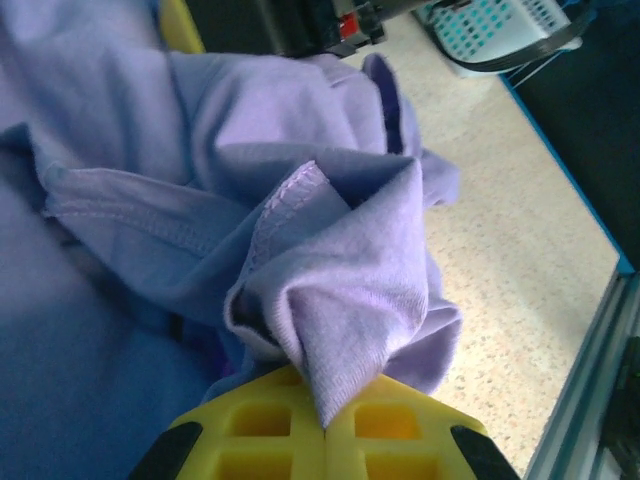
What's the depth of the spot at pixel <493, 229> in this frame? about 38 centimeters
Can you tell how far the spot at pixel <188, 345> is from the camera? about 15 centimeters
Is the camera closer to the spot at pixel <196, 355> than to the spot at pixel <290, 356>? no
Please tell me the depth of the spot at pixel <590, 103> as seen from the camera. about 61 centimeters
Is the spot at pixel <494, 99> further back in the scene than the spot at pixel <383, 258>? yes
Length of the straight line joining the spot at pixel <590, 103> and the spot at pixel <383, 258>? about 71 centimeters
